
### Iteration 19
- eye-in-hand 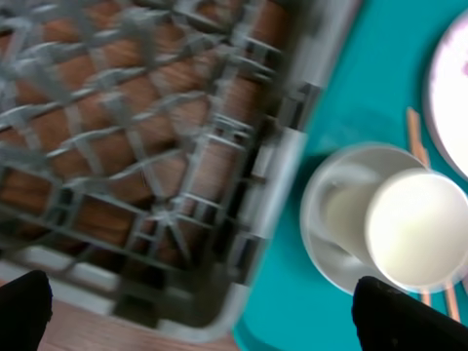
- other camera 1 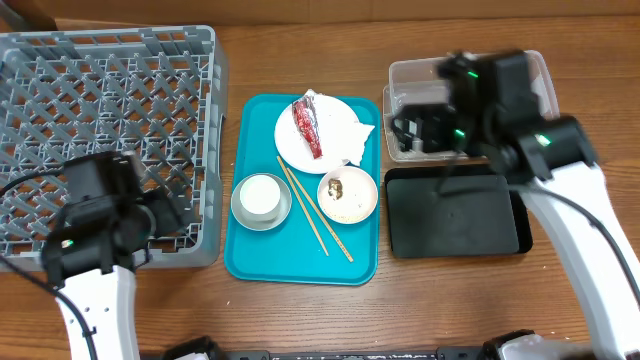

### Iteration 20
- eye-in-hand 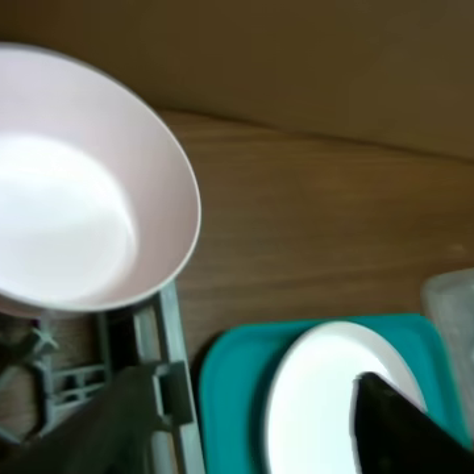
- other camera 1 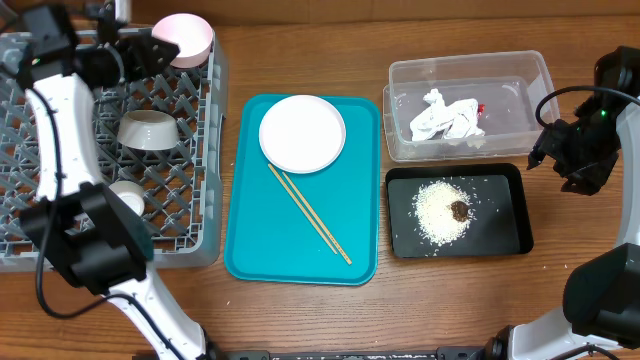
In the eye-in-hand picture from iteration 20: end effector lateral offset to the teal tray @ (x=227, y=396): Left 19 millimeters
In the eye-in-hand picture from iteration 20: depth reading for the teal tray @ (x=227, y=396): 324 millimeters
